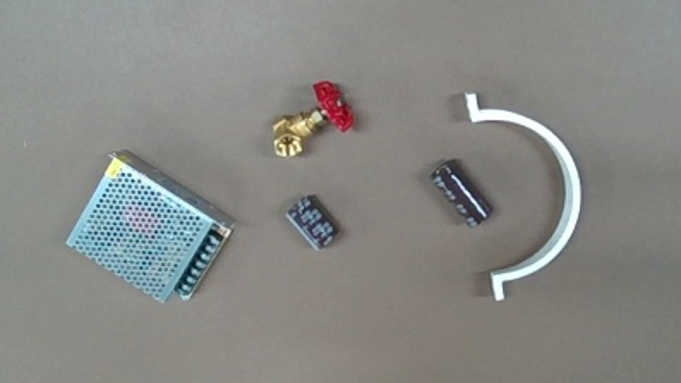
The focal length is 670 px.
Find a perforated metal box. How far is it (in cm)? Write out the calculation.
Location: (144, 225)
Edges: (93, 195), (208, 267)
Apparent size = sqrt((208 - 93)^2 + (267 - 195)^2) = 136 px
Real size ≈ 12.6 cm
Distance from the camera = focal length * real size / apparent size = 670 * 12.6 / 136 = 62.1 cm
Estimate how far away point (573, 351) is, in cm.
66.8
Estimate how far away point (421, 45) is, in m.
0.619
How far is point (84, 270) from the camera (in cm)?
67.2
